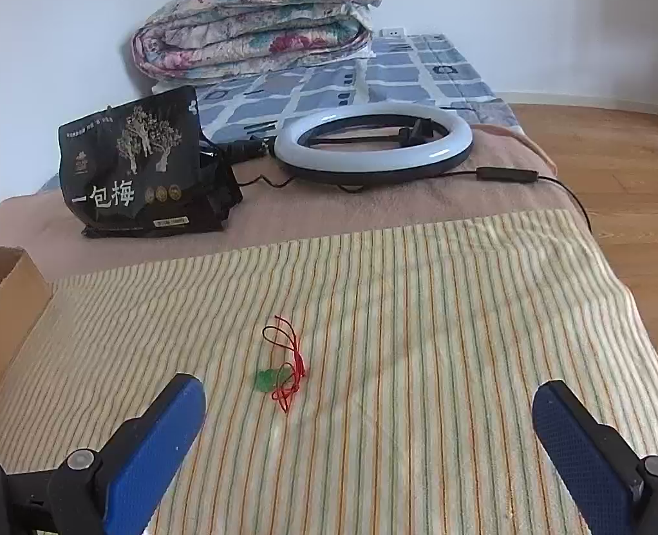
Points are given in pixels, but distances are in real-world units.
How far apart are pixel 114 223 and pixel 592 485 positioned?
0.492 m

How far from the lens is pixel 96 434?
0.769 ft

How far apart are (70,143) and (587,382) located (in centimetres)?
57.4

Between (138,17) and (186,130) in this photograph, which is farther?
(138,17)

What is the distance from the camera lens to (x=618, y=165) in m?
0.985

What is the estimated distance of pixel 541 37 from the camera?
122.8 centimetres

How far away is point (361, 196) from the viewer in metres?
0.408

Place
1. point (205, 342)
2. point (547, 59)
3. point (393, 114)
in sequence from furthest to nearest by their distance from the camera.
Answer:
point (547, 59) → point (393, 114) → point (205, 342)

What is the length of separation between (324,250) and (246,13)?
94.1 cm

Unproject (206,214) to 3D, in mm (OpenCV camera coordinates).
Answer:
(-127, -54, 394)

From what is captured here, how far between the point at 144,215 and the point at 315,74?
2.333ft

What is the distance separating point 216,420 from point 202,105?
826 mm

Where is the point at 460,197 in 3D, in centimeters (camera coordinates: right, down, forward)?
(13.0, -7.0, 37.8)

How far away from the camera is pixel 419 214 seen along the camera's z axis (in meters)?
0.367

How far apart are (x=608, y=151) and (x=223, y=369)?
1363mm

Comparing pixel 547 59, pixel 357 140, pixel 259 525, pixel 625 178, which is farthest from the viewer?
pixel 547 59

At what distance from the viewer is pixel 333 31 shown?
959mm

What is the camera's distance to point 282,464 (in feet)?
0.681

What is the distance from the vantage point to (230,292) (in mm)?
324

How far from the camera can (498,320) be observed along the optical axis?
9.87 inches

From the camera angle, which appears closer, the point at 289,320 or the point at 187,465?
the point at 187,465

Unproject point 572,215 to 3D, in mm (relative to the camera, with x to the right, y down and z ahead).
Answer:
(227, -49, 319)

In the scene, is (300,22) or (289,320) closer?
(289,320)
